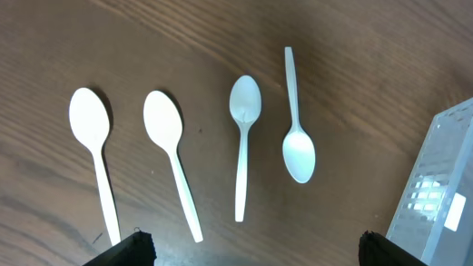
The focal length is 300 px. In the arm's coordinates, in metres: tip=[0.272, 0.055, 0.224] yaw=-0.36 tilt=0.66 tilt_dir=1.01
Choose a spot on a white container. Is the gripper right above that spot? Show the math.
White container: at (466, 224)
Going straight down, the gripper lands at: (219, 213)
Gap right in the picture ~ 0.302 m
Gap up in the picture ~ -0.014 m
Picture right, in the arm's axes = (cos(yaw), sin(yaw)) = (cos(-0.36), sin(-0.36)) = (0.936, -0.352)
Picture up, in the arm's axes = (-sin(yaw), cos(yaw)) = (0.352, 0.936)
Move = gap right * picture right + gap up * picture up = 0.302 * (0.936, -0.352) + (-0.014) * (0.352, 0.936) = (0.278, -0.119) m
New position = tip + move = (0.272, 0.055) + (0.278, -0.119) = (0.550, -0.064) m
Length of the move = sqrt(0.278**2 + (-0.119)**2) = 0.302 m
Lined up (within 0.02 m)? 0.302 >= 0.02, so no
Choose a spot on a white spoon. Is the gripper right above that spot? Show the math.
White spoon: at (246, 97)
Going straight down, the gripper lands at: (219, 213)
Gap right in the picture ~ 0.027 m
Gap up in the picture ~ 0.133 m
Picture right, in the arm's axes = (cos(yaw), sin(yaw)) = (cos(-0.36), sin(-0.36)) = (0.936, -0.352)
Picture up, in the arm's axes = (-sin(yaw), cos(yaw)) = (0.352, 0.936)
Move = gap right * picture right + gap up * picture up = 0.027 * (0.936, -0.352) + 0.133 * (0.352, 0.936) = (0.072, 0.115) m
New position = tip + move = (0.272, 0.055) + (0.072, 0.115) = (0.344, 0.170) m
Length of the move = sqrt(0.072**2 + 0.115**2) = 0.136 m
Lined up (within 0.02 m)? 0.136 >= 0.02, so no
